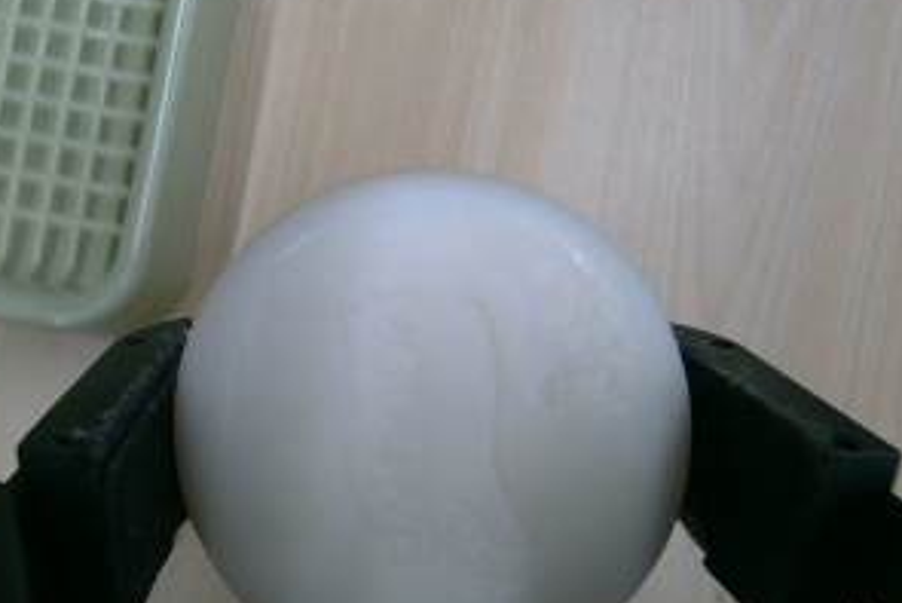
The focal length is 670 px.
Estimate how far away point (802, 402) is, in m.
0.07
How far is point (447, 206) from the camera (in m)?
0.07
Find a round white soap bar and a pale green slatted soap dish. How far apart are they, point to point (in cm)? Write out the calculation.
Round white soap bar: at (435, 396), depth: about 7.2 cm
Pale green slatted soap dish: at (19, 68), depth: about 16.9 cm
Gap across the image: about 12.0 cm
Depth gap = 16.9 - 7.2 = 9.7 cm
Total distance = sqrt(gap across the image^2 + depth gap^2) = sqrt(12.0^2 + 9.7^2) = 15.4 cm
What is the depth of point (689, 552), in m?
0.18
